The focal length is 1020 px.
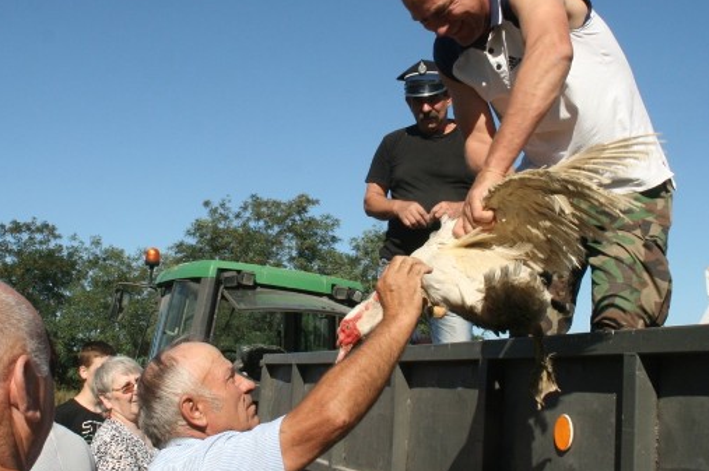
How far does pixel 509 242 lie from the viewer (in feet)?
9.84

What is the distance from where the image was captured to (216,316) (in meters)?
8.96

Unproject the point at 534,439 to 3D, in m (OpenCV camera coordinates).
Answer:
(0.58, 0.65, 3.28)

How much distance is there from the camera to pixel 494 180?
9.79 feet

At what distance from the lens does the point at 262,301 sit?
9177 mm

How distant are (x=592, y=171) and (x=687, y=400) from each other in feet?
2.44

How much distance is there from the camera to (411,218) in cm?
551

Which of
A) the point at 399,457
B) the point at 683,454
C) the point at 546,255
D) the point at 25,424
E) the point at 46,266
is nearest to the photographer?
the point at 25,424

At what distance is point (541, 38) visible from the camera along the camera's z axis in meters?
3.07

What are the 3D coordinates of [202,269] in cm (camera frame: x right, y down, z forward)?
(-137, 30, 915)

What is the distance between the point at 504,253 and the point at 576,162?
13.3 inches

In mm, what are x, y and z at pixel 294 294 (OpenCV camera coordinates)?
(-556, 542, 9452)

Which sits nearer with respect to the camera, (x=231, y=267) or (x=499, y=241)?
(x=499, y=241)

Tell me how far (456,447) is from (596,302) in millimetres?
904

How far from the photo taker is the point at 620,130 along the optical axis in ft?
10.8

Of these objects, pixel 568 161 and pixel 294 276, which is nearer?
pixel 568 161

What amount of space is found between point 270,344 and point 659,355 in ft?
22.2

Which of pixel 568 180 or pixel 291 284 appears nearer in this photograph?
pixel 568 180

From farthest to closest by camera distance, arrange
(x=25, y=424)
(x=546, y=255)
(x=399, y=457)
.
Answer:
(x=399, y=457) → (x=546, y=255) → (x=25, y=424)

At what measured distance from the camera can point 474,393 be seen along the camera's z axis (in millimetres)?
3709

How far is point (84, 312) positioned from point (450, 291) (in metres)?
36.9

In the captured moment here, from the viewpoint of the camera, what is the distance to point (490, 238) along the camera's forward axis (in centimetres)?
300

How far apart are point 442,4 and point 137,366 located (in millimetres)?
2998
